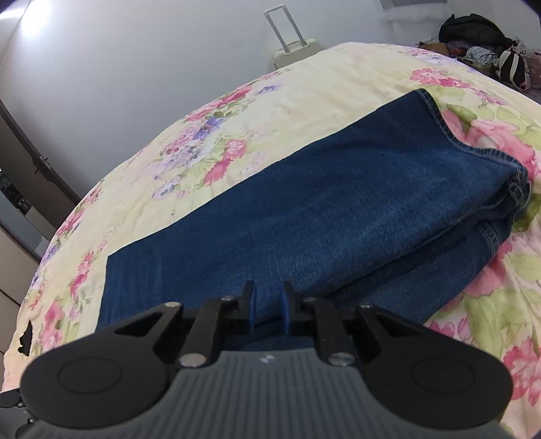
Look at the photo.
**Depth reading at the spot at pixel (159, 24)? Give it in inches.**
52.3

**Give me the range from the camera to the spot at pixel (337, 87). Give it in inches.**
17.9

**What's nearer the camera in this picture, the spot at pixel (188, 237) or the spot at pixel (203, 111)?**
spot at pixel (188, 237)

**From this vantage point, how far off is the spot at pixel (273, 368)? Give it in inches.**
2.1

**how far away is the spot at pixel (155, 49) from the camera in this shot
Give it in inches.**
57.8

